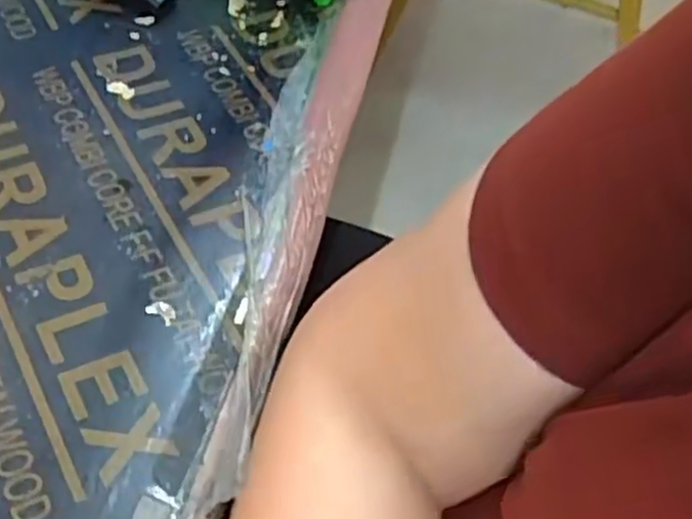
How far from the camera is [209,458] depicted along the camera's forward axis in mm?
342

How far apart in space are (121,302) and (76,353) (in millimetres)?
36

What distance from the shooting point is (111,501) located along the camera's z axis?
0.316 metres

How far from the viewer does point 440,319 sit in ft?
0.997

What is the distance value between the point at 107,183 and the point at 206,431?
15.5 centimetres

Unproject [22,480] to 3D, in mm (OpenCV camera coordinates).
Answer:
(-139, 96, 310)

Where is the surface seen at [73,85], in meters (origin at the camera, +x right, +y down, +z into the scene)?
(-0.166, -0.106, 0.452)

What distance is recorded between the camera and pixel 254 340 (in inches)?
14.96

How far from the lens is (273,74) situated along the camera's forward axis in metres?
0.498

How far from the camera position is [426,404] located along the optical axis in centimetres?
31.2

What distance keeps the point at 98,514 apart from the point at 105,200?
17.4 cm

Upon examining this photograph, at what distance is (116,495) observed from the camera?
1.045 feet

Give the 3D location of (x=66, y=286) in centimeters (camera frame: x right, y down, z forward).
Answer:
(-14.2, 1.3, 37.1)

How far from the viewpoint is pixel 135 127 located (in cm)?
44.5

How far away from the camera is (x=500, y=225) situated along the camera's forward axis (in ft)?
0.961

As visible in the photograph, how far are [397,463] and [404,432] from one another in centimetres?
1.4

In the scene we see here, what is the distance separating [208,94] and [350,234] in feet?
0.611
